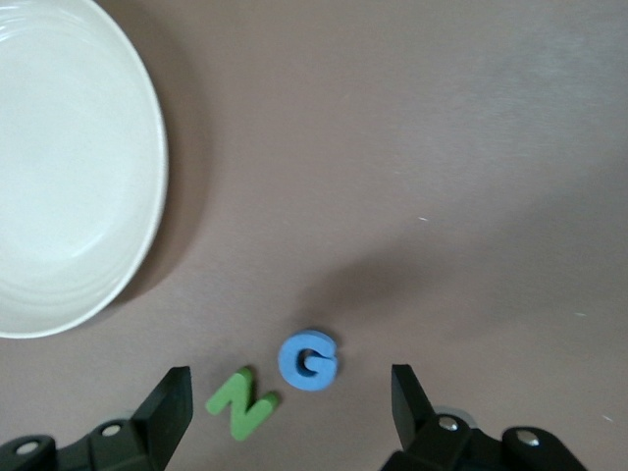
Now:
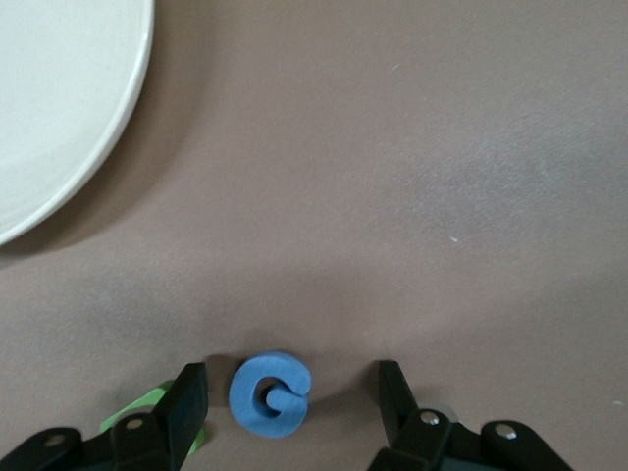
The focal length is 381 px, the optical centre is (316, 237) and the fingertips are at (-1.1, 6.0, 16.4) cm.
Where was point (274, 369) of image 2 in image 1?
[307, 343]
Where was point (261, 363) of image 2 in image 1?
[297, 340]
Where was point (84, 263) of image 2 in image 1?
[164, 298]
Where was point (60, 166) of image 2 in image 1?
[130, 235]
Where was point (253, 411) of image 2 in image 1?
[298, 375]
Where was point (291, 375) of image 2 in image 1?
[320, 345]
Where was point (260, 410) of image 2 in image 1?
[303, 373]
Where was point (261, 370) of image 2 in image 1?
[298, 345]
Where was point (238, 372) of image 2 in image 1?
[281, 349]
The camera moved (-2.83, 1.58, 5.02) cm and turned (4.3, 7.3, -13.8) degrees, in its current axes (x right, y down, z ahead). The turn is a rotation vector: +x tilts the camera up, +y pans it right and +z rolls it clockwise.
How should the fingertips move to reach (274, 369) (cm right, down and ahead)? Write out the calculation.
Same point in image 1: (307, 343)
Lens distortion: small
Without the rotation = (307, 343) rotated by (-4.3, -7.3, 13.8) degrees = (228, 365)
Shift in x = 228 − 274 = -46 px
Pixels from centre = 228 − 316 = -88 px
Depth = (focal length × move right − pixels from centre × move ahead) / shift = (381 × (-2.83) − (-88) × 5.02) / (-46) = (-1078.23 − (-441.76)) / (-46) = -636.47 / (-46) = 13.8 cm
Right of the camera = (x − centre x) × depth / focal length = (274 − 316) × 13.8 / 381 = -1.5 cm
Down from the camera = (y − centre y) × depth / focal length = (369 − 237) × 13.8 / 381 = 4.8 cm
Offset = (right, down, depth) − fingertips = (-1.5, 4.8, 13.8) − (-1.1, 6.0, 16.4) = (-0.4, -1.2, -2.6) cm
Between the fingers? maybe
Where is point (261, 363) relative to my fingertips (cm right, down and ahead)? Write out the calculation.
Same point in image 1: (297, 340)
Lens distortion: small
Without the rotation = (297, 340) rotated by (-4.3, -7.3, 13.8) degrees = (218, 360)
Shift in x = 218 − 261 = -43 px
Pixels from centre = 218 − 316 = -98 px
Depth = (focal length × move right − pixels from centre × move ahead) / shift = (381 × (-2.83) − (-98) × 5.02) / (-43) = (-1078.23 − (-491.96)) / (-43) = -586.27 / (-43) = 13.6 cm
Right of the camera = (x − centre x) × depth / focal length = (261 − 316) × 13.6 / 381 = -2.0 cm
Down from the camera = (y − centre y) × depth / focal length = (363 − 237) × 13.6 / 381 = 4.5 cm
Offset = (right, down, depth) − fingertips = (-2.0, 4.5, 13.6) − (-1.1, 6.0, 16.4) = (-0.9, -1.5, -2.8) cm
Between the fingers? maybe
